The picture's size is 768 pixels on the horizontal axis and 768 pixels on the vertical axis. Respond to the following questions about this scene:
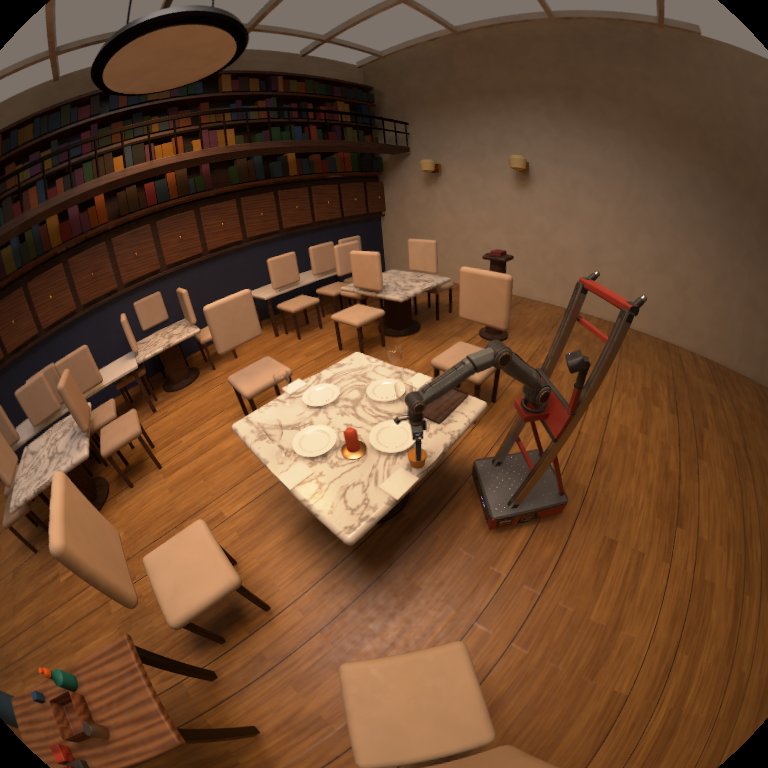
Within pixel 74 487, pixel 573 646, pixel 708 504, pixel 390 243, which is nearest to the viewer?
pixel 74 487

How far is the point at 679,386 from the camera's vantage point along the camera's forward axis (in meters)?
2.78

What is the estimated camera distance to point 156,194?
3.00 metres

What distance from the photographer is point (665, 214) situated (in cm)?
285.3

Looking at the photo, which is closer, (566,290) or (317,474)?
(317,474)

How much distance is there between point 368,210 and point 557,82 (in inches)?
197.75

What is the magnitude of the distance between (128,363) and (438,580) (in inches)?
165.97

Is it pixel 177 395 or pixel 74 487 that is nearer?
pixel 74 487

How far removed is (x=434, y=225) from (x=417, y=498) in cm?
594.4

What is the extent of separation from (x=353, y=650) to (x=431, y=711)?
0.75m

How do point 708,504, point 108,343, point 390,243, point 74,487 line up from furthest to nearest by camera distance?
point 390,243, point 108,343, point 708,504, point 74,487

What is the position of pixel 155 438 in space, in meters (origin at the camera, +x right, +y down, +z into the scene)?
(-2.708, 0.646, 2.895)

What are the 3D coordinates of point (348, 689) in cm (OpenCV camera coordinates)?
(-13.7, 117.9, 75.8)

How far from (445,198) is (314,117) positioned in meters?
3.30

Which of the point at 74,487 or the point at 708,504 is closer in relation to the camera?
the point at 74,487

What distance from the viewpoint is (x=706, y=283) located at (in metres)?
2.79

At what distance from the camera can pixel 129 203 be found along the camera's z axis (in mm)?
2750

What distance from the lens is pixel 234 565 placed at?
171.0 centimetres

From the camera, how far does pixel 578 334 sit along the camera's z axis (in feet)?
13.50

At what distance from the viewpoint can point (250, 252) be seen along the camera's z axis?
4900mm

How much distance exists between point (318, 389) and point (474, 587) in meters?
1.67

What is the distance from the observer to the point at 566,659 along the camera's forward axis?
1.00 m

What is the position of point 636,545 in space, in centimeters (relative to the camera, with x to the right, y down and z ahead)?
(181.3, 115.9, 145.2)
